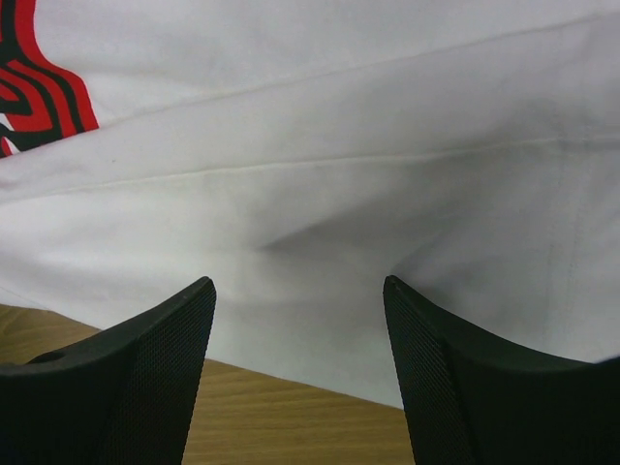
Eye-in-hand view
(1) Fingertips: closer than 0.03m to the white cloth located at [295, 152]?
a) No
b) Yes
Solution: a)
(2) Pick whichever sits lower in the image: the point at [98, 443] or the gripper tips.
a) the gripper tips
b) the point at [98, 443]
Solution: b)
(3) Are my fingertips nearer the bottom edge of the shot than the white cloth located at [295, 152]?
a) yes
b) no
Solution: a)
